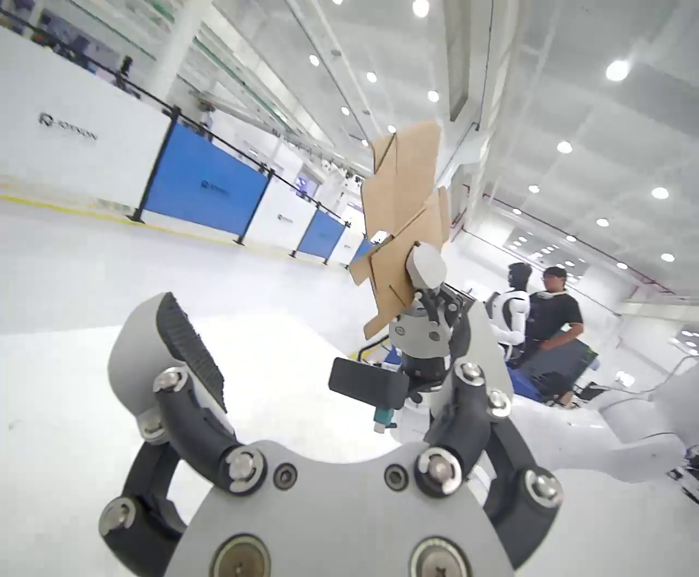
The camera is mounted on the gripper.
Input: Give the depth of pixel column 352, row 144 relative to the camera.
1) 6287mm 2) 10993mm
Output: 1)
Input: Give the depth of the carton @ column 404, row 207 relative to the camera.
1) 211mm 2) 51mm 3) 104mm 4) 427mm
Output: 1)
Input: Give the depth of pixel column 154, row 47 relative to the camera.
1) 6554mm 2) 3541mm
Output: 2)
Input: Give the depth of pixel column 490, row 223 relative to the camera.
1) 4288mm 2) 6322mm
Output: 2)
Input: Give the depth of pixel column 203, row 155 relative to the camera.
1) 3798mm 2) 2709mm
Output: 2)
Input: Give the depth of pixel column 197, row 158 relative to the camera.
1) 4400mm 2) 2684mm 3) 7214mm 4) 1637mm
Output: 2)
